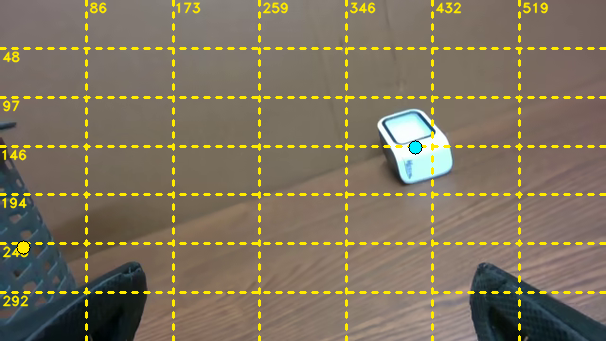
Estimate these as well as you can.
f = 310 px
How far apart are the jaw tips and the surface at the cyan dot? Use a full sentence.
The distance from the fingertips to the surface at the cyan dot is 450 millimeters.
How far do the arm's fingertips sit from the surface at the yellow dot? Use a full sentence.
Measured from the fingertips, the surface at the yellow dot is 366 millimeters away.
